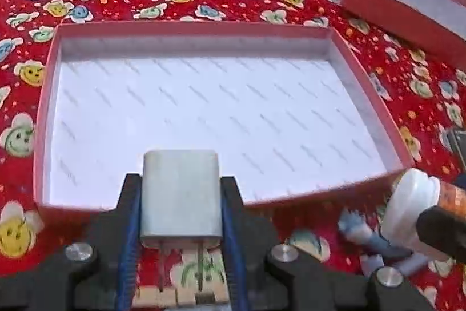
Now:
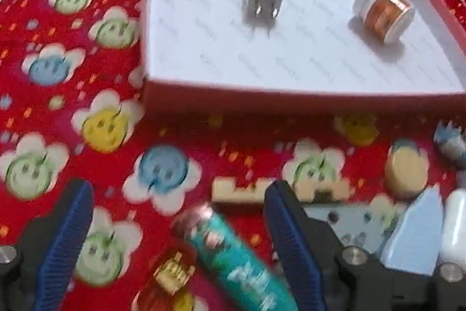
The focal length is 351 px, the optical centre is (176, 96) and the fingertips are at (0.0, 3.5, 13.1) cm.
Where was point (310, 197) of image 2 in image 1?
[191, 300]
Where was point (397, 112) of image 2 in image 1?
[298, 204]
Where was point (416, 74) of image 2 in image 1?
[327, 156]
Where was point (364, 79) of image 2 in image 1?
[265, 172]
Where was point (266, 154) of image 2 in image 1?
[155, 257]
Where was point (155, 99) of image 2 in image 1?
[49, 216]
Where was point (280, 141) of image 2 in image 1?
[169, 245]
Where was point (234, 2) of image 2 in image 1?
[137, 96]
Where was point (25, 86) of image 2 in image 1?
out of view
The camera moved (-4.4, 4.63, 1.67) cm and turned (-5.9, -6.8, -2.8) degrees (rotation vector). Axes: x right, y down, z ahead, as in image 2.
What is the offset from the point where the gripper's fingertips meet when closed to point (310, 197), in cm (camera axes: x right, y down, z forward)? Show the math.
Match in image 1: (191, 300)
Lens distortion: too large to triangulate
Depth by eye ≈ 16.8 cm
Right of the camera ≈ 7.0 cm
Down from the camera ≈ 5.3 cm
From the fingertips = (right, down, depth) - fingertips = (7.0, 5.3, 16.8) - (0.0, 3.5, 13.1) = (7.0, 1.8, 3.7) cm
If I closed now, would that point be between the fingertips? no
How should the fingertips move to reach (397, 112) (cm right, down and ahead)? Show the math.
Match in image 1: (298, 204)
Lens distortion: too large to triangulate
Depth by eye ≈ 20.3 cm
Right of the camera ≈ 15.0 cm
Down from the camera ≈ 1.1 cm
From the fingertips = (right, down, depth) - fingertips = (15.0, 1.1, 20.3) - (0.0, 3.5, 13.1) = (15.0, -2.4, 7.2) cm
If I closed now, would that point be between the fingertips? no
